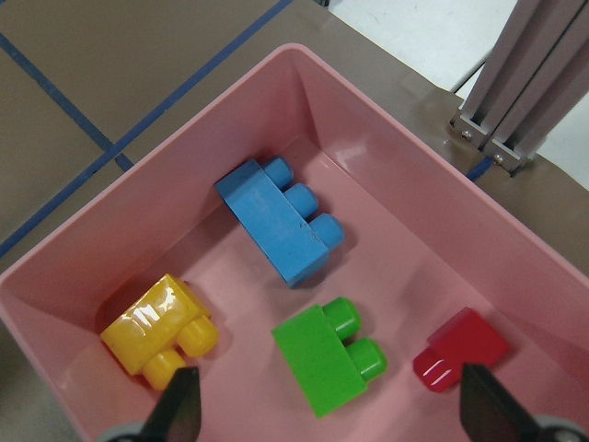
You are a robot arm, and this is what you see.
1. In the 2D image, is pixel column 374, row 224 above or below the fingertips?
Above.
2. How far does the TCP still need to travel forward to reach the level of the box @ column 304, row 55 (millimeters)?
136 mm.
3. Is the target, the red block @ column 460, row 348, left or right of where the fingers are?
Right.
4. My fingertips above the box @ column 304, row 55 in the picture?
No.
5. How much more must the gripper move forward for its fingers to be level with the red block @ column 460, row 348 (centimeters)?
12.5 cm.
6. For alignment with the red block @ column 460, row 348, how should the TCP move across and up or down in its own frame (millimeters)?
99 mm right, 42 mm down.
